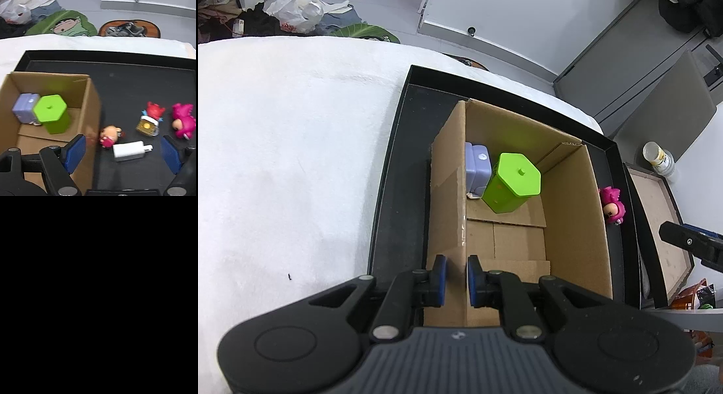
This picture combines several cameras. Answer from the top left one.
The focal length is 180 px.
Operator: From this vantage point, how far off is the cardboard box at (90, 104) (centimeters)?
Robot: The camera is 27.3 centimeters from the cardboard box at (90, 104).
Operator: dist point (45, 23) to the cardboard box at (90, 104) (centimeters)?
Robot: About 122.2 centimeters.
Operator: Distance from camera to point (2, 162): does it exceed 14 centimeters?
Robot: No
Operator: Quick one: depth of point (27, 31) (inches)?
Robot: Close to 49.4 inches.
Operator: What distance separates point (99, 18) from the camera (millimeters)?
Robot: Point (99, 18) sits about 1292 millimeters away.
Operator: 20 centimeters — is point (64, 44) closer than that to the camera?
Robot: No
